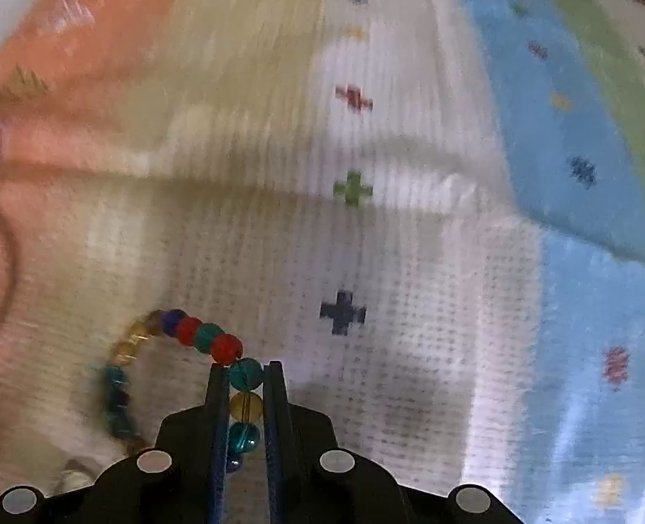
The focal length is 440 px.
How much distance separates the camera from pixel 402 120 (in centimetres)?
20.8

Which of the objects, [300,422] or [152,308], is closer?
[300,422]

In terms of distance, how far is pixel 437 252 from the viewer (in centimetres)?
17.5

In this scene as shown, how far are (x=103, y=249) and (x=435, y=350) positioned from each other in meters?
0.135

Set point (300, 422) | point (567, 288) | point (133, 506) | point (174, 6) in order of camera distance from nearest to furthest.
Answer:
point (133, 506)
point (300, 422)
point (567, 288)
point (174, 6)

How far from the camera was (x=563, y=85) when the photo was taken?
10.22 inches

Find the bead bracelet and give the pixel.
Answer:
(183, 334)

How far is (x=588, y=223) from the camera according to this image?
0.204 meters

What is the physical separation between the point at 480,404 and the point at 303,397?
0.068 metres

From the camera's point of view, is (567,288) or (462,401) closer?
(462,401)

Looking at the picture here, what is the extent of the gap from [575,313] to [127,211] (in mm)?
201

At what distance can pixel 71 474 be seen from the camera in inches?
4.83

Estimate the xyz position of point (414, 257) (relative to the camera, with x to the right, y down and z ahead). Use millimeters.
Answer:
(37, -2, 173)

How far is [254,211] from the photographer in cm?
17.3

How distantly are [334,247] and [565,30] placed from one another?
1.068 feet

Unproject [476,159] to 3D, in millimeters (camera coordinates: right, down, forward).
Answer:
(78, -51, 206)

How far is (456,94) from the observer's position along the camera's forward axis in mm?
226

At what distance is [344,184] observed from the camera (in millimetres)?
183
